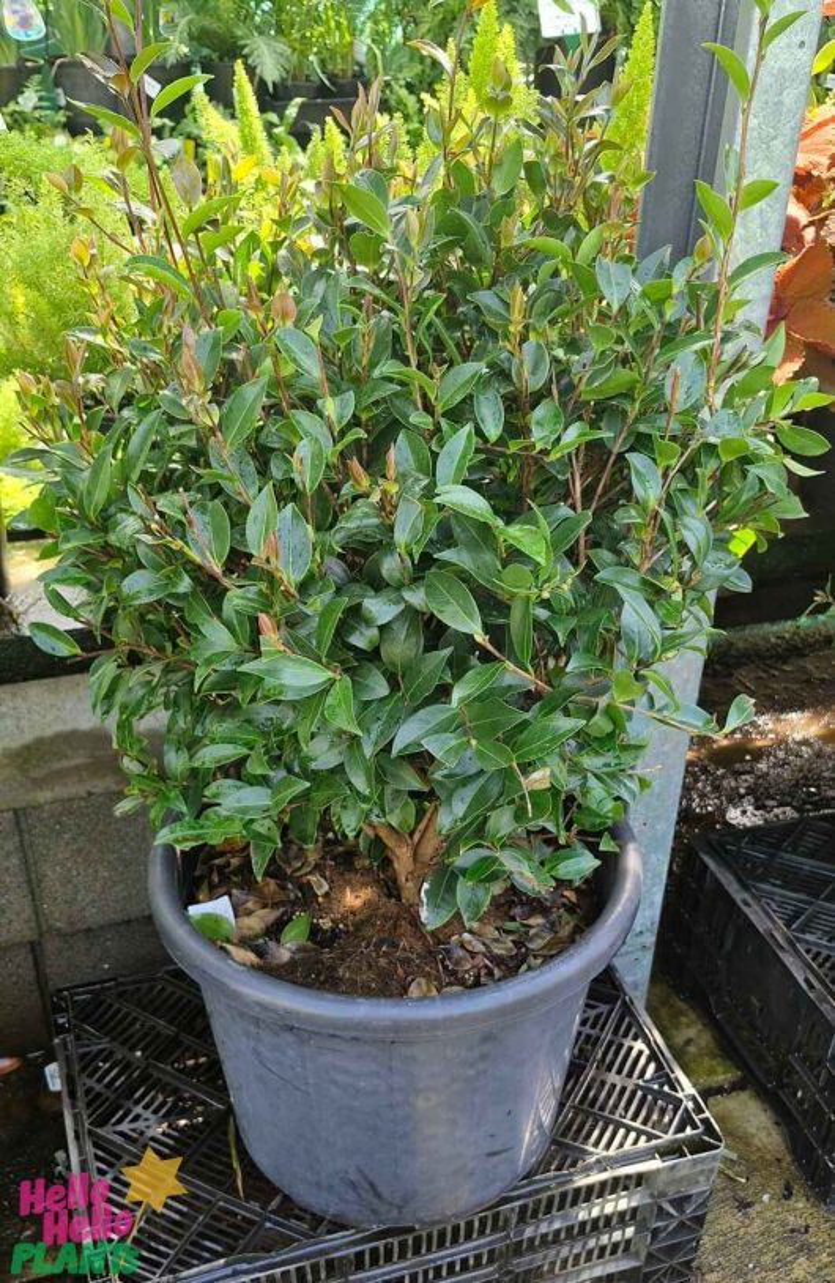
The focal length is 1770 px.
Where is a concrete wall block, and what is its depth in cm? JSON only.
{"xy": [87, 862], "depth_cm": 189.6}
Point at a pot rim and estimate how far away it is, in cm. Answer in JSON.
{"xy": [399, 1011], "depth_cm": 145.0}
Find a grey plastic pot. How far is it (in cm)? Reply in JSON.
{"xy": [396, 1071], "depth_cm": 149.3}
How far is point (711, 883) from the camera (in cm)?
194.2
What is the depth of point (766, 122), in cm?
153.2
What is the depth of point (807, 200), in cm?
191.7
